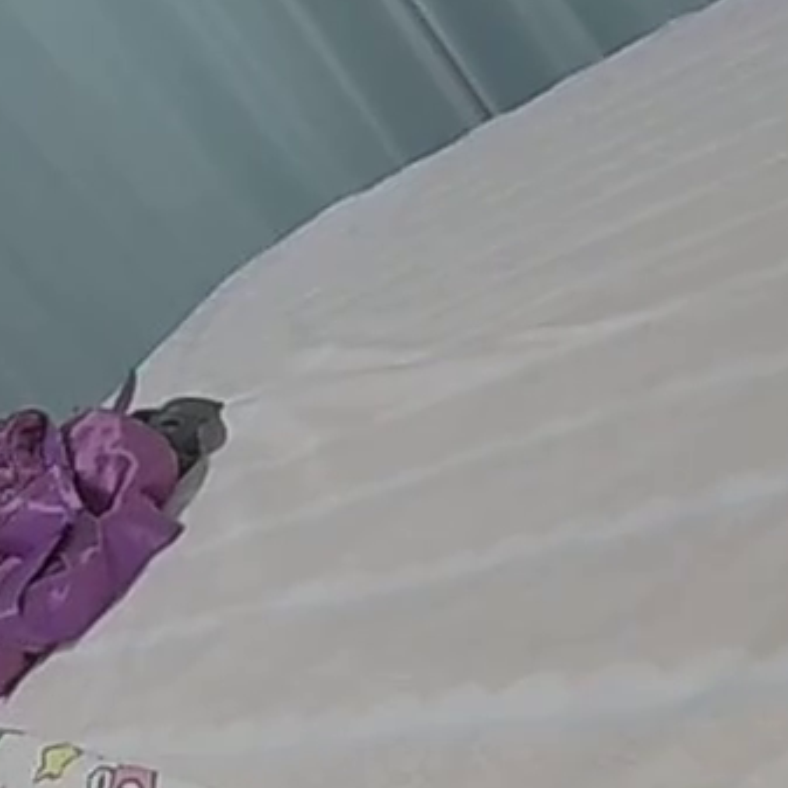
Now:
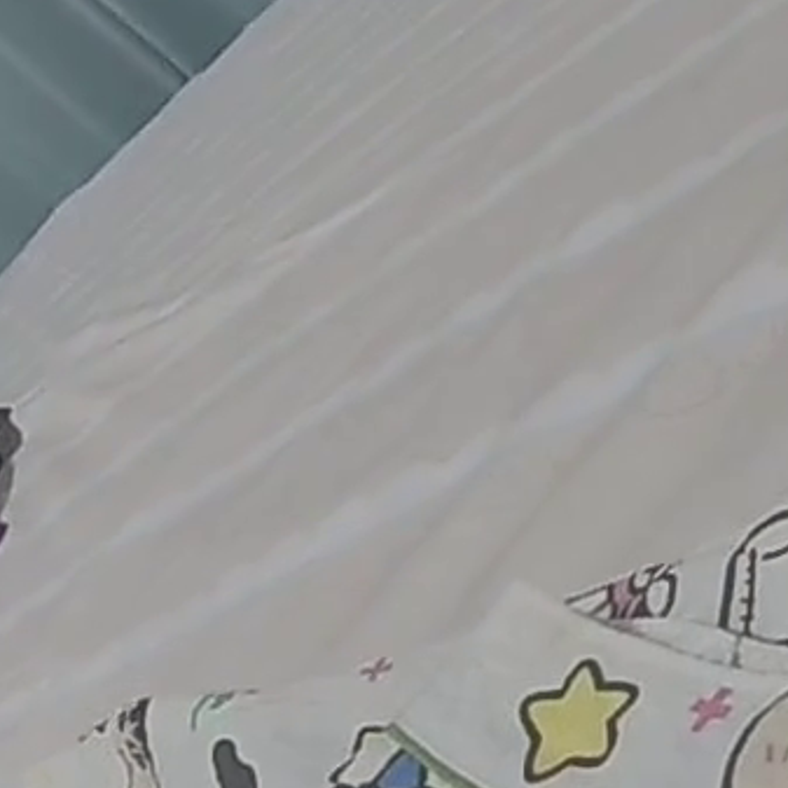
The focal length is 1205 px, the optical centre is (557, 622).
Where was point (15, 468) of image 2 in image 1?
[209, 468]
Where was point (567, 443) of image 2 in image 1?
out of view
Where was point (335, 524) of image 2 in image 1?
[520, 693]
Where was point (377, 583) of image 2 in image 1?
out of view
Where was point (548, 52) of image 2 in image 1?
out of view
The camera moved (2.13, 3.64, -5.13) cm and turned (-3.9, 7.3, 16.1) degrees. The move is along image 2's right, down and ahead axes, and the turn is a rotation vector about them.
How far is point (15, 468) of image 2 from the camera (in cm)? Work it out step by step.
In image 1: (209, 468)
Lens distortion: too large to triangulate
Estimated depth ≈ 79.4 cm
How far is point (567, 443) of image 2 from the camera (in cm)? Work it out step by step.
In image 1: out of view, so can't triangulate
Estimated depth ≈ 31.1 cm
